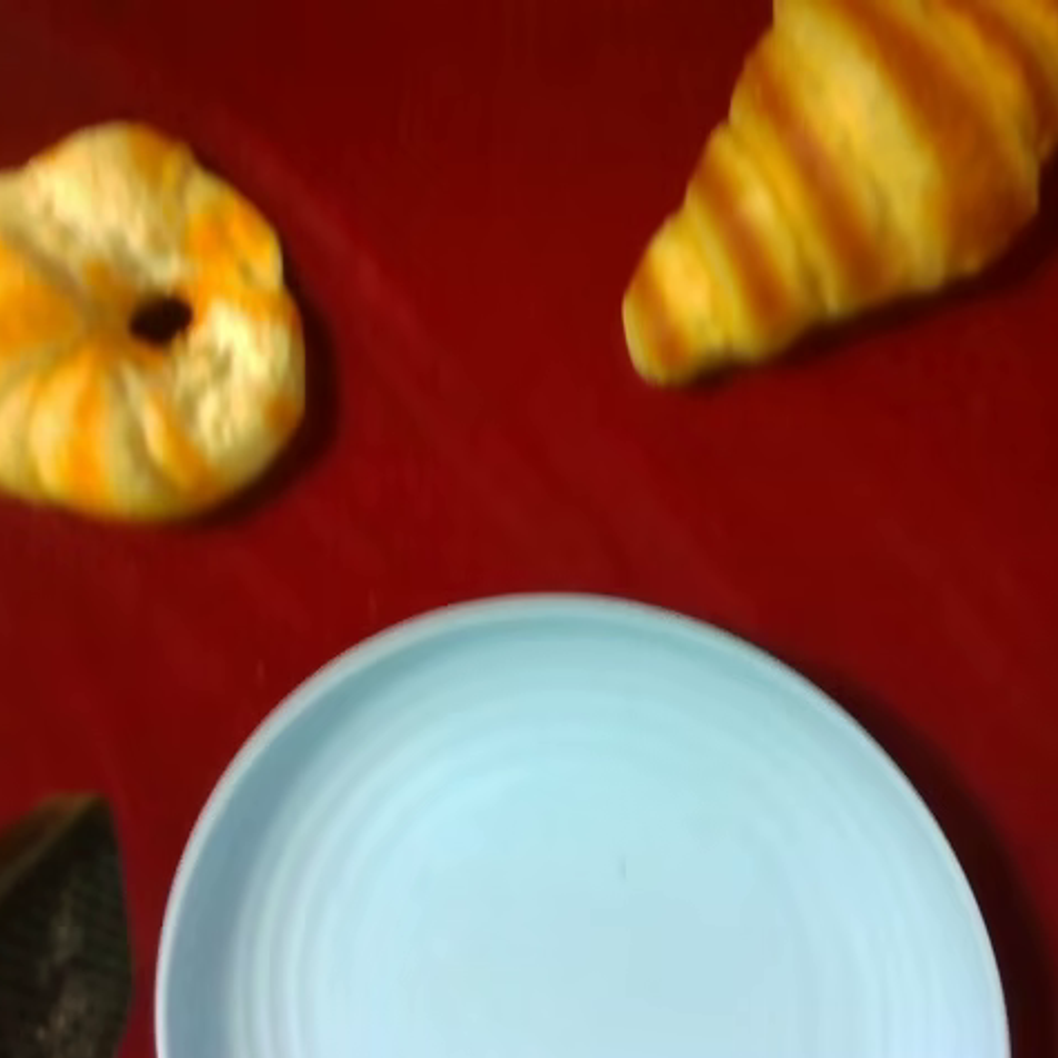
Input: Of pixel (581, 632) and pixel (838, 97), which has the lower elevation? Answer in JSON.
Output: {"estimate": "pixel (581, 632)"}
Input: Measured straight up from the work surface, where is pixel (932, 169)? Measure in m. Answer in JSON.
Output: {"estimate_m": 0.04}
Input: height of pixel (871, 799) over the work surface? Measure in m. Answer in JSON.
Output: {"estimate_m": 0.02}
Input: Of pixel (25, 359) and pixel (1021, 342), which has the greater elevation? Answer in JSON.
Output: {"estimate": "pixel (25, 359)"}
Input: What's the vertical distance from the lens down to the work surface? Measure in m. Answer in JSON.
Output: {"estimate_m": 0.38}
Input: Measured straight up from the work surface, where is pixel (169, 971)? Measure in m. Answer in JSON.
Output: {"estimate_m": 0.03}
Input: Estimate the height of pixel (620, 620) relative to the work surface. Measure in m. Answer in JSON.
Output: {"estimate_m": 0.03}
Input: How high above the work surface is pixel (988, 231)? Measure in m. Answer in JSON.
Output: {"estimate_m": 0.03}
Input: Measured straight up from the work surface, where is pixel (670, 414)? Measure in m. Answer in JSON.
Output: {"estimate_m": 0.00}
